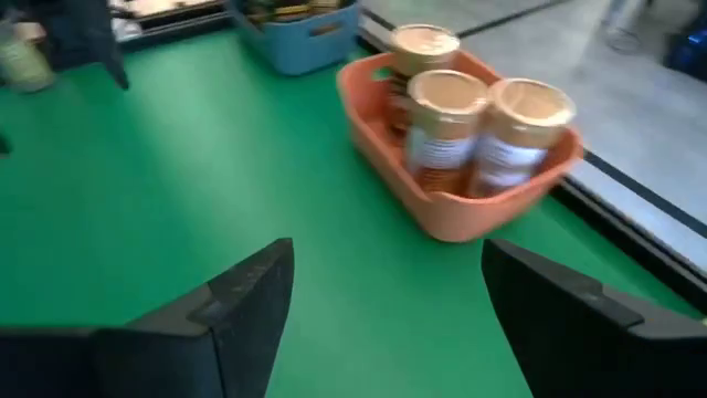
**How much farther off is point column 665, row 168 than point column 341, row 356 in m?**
1.369 metres

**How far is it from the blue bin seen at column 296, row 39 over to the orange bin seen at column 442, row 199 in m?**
0.304 metres

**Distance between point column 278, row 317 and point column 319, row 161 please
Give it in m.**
0.307 metres

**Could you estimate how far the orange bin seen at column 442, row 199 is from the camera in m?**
0.266 metres

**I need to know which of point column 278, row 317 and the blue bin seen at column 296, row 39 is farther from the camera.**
the blue bin seen at column 296, row 39

